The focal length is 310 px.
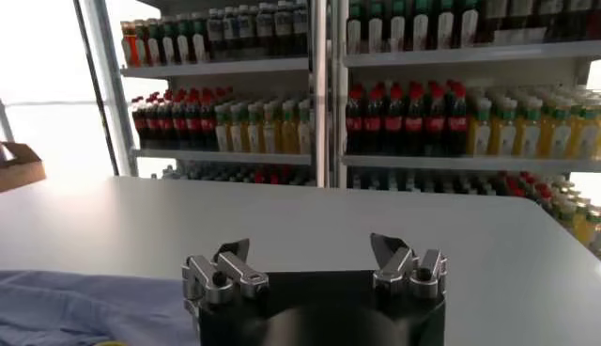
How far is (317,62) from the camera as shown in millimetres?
980

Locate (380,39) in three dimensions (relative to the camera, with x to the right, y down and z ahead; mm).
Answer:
(263, -462, 1047)

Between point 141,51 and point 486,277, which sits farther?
point 141,51

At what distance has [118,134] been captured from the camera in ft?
7.05

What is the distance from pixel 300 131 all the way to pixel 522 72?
0.91 m

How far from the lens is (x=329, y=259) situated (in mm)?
433

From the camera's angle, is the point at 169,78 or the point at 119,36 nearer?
the point at 169,78

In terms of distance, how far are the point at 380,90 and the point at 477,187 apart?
51.7cm

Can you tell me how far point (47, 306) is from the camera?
349 mm

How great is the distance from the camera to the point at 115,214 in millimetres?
592

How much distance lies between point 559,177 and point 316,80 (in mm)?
1003

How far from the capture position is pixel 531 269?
1.283 feet

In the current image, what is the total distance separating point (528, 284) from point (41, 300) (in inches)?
22.74

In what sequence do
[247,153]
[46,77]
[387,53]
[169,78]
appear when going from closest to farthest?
1. [387,53]
2. [247,153]
3. [169,78]
4. [46,77]

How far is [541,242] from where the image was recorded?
0.45m

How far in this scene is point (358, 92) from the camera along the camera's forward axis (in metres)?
1.12

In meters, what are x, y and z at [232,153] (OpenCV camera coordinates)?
(-0.291, -0.084, 1.256)

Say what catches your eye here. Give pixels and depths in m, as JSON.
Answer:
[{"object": "shirt", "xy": [85, 306], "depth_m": 0.343}]
